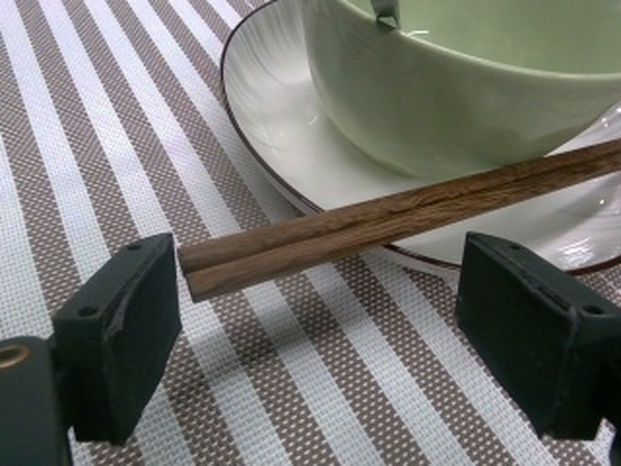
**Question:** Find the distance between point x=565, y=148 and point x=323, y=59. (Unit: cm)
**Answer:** About 12.8 cm

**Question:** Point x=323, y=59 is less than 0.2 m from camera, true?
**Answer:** Yes

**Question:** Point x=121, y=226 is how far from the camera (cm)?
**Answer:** About 14.6 cm

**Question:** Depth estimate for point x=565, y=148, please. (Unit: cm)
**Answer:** About 19.9 cm

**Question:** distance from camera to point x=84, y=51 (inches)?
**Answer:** About 8.0 in

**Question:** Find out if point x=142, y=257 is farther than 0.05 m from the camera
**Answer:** Yes

